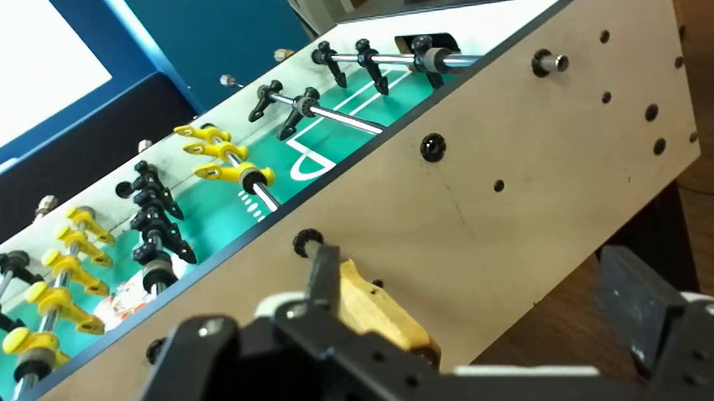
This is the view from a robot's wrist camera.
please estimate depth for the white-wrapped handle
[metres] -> I don't see a white-wrapped handle.
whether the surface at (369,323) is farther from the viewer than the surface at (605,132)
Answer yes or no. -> No.
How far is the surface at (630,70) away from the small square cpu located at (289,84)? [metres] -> I don't see any small square cpu in this image.
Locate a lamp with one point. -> I can't find the lamp in this picture.
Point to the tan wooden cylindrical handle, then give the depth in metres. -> (390,316), 0.272 metres
